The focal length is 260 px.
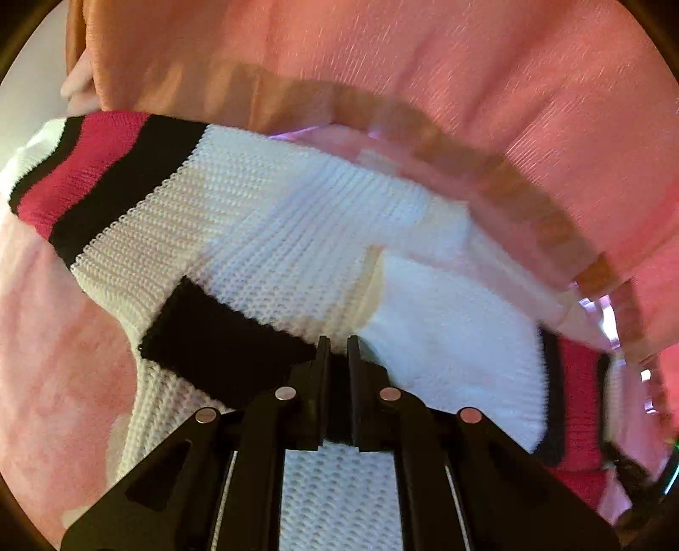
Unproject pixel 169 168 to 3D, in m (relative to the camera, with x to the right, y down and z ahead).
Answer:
(-0.120, -0.081, 0.149)

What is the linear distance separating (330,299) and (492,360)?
0.12 m

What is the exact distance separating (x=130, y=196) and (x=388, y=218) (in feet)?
0.62

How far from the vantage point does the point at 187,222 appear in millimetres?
141

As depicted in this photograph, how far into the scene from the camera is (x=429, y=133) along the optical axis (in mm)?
194

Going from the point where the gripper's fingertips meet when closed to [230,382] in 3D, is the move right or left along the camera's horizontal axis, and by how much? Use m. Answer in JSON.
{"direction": "left", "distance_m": 0.048}

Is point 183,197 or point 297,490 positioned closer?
point 297,490

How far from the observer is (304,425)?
0.07 m

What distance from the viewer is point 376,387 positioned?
8.5 centimetres

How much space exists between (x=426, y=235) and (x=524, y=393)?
5.93 inches

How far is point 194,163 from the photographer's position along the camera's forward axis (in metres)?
0.16

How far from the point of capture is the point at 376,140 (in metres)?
0.22

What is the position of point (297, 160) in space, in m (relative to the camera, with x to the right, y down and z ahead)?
(-0.030, -0.093, 0.186)

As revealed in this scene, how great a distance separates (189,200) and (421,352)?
6.86 inches

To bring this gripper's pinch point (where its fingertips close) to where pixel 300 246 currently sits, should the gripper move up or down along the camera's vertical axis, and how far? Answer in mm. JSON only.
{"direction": "up", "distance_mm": 56}

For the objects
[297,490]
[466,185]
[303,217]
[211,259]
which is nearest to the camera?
[297,490]

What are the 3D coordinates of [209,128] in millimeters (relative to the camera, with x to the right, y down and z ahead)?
(-104, -126, 172)

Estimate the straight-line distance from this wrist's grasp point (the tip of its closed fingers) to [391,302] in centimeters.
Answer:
4.7

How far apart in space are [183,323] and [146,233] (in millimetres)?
67

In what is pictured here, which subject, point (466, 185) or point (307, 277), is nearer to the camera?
point (307, 277)

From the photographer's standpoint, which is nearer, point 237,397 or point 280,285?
point 237,397

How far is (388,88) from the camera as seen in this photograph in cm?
15.9

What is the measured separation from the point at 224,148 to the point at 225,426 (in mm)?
185

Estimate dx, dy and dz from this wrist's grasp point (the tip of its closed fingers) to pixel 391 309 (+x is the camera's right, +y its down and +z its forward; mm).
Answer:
(33, -18, 23)

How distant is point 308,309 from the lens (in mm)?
141

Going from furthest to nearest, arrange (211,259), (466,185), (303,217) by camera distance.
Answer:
(466,185)
(303,217)
(211,259)

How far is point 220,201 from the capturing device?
15.5cm
